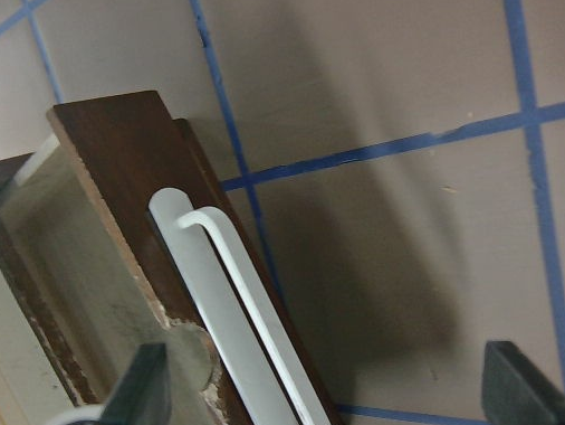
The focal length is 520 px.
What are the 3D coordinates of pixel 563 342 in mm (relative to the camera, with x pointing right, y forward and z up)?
(193, 354, -89)

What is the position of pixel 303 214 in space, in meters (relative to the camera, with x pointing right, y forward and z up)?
(0.017, 0.443, -0.001)

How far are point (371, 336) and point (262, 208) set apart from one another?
0.145 meters

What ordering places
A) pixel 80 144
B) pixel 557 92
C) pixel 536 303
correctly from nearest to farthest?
pixel 80 144 < pixel 557 92 < pixel 536 303

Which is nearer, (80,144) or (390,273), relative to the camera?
(80,144)

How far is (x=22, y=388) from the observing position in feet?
1.051

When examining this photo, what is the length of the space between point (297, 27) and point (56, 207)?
217 millimetres

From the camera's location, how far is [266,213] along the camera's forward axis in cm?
46.4

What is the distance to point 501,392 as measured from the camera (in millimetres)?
130

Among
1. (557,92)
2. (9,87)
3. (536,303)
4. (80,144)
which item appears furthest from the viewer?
(9,87)

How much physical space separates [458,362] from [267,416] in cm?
18.3

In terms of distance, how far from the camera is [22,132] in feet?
2.113

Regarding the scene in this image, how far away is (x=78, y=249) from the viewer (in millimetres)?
377

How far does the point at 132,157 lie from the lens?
1.011 ft

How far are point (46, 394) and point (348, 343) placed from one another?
0.248 metres

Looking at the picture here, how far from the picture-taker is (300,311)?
480 mm

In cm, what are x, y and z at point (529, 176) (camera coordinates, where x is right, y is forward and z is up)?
(15.7, 33.1, 2.3)

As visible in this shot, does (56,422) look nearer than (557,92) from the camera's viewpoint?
No

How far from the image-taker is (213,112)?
46.1cm

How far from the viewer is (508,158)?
1.098 feet

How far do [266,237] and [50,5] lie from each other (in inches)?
12.88

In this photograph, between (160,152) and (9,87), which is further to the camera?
(9,87)

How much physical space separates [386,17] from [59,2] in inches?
13.81
